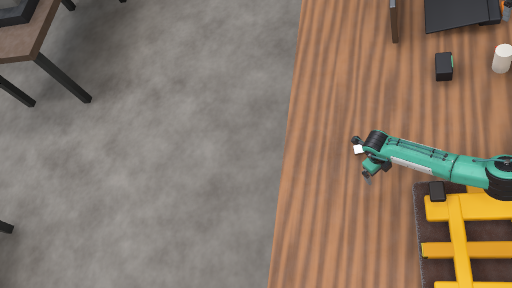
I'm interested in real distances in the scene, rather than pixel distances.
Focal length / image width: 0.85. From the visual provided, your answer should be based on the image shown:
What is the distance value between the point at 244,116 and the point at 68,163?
1.429 meters

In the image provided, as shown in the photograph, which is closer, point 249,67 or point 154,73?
point 249,67

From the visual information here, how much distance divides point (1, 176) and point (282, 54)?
7.978 feet

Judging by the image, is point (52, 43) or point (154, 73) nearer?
point (154, 73)

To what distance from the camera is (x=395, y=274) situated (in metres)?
1.439

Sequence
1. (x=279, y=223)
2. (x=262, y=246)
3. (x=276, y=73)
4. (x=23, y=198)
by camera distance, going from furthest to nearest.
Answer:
(x=23, y=198)
(x=276, y=73)
(x=262, y=246)
(x=279, y=223)

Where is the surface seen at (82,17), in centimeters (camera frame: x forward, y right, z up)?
(414.3, -164.9, 120.2)

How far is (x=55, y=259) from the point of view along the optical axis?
2947 mm

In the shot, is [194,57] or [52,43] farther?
[52,43]

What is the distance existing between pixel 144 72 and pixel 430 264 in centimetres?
275.6

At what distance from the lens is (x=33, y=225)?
3147 millimetres

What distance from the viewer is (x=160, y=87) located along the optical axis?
3.379 meters

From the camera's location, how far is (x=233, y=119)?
301.0 cm

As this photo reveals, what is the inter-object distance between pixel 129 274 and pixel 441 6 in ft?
7.460

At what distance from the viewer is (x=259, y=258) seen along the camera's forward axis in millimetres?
2493

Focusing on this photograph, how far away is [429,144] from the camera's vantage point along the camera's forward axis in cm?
160.5

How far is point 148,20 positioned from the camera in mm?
3805

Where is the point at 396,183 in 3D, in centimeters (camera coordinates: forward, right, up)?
(157.8, 50.9, -14.3)

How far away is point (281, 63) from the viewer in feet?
10.180

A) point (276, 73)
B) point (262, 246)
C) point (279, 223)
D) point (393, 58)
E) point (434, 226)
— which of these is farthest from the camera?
point (276, 73)

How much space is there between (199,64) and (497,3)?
213.8cm

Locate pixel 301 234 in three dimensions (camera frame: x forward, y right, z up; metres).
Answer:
(1.604, 0.167, -0.333)

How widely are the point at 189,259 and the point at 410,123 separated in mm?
1585
